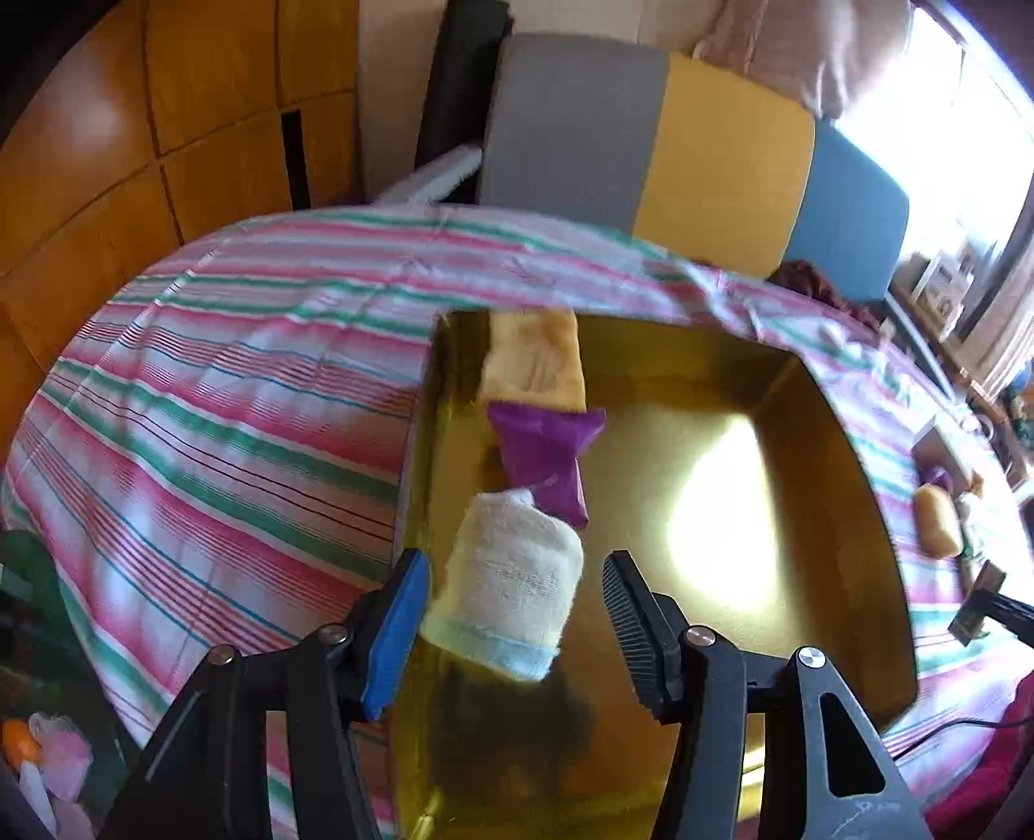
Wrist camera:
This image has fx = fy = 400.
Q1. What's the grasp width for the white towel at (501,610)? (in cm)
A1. 5.2 centimetres.

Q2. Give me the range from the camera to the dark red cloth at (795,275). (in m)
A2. 0.526 metres.

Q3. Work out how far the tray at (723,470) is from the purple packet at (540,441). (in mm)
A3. 141 millimetres.

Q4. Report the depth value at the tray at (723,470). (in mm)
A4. 240 millimetres.

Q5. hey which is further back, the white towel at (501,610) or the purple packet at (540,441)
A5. The purple packet.

